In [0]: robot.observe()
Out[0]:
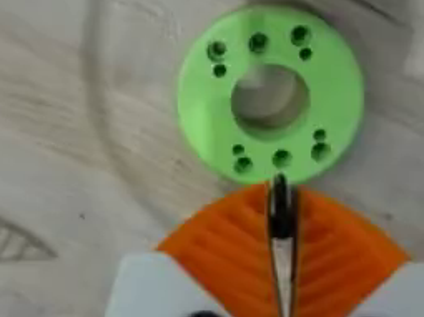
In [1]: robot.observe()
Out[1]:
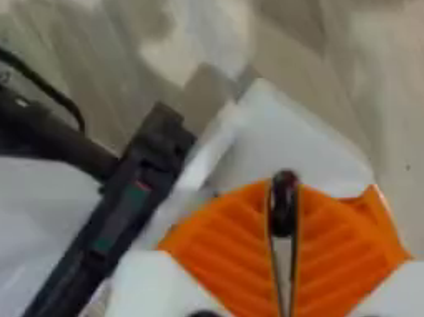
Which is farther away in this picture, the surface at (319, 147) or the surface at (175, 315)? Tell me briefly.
The surface at (319, 147) is further.
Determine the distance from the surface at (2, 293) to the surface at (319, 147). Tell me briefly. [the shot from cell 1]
Best guess: 0.115 meters.
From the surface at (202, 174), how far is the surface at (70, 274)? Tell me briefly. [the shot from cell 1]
Roughly 0.058 meters.
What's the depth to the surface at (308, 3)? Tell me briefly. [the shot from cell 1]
Estimated at 0.371 meters.
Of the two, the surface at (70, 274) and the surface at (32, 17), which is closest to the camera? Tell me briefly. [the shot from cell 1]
The closer one is the surface at (70, 274).
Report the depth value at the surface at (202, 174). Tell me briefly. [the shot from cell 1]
I'd say 0.203 meters.
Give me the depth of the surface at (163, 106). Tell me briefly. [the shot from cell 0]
I'd say 0.308 meters.
